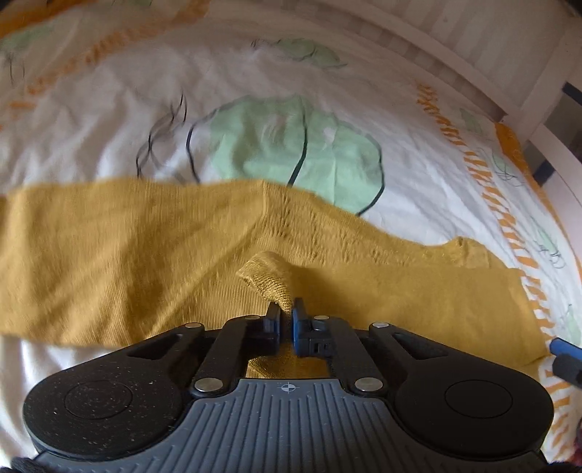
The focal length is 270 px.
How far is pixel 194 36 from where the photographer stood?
490mm

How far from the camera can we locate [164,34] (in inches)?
18.17

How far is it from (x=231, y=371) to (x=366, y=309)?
0.449 ft

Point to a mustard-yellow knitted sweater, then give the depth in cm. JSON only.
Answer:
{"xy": [127, 254], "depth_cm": 15.2}

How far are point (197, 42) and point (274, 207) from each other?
0.53 m

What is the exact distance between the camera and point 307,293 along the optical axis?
172mm

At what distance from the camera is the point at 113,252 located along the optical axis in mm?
150

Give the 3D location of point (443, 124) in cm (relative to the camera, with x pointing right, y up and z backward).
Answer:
(44.0, 33.3, -61.7)

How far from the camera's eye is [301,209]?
23.7 centimetres

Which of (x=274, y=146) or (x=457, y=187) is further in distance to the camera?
(x=457, y=187)

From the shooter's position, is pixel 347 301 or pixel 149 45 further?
pixel 149 45

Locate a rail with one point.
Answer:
(546, 108)

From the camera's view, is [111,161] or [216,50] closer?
[111,161]

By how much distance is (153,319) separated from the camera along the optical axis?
140 mm

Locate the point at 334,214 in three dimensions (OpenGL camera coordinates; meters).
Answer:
(0.043, 0.027, -0.243)

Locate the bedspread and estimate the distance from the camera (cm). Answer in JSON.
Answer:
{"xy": [254, 91], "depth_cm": 37.1}

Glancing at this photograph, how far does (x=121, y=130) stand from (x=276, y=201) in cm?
18.5

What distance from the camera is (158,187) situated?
0.20 m

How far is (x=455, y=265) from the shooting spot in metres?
0.25

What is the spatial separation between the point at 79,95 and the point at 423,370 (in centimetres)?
43.3
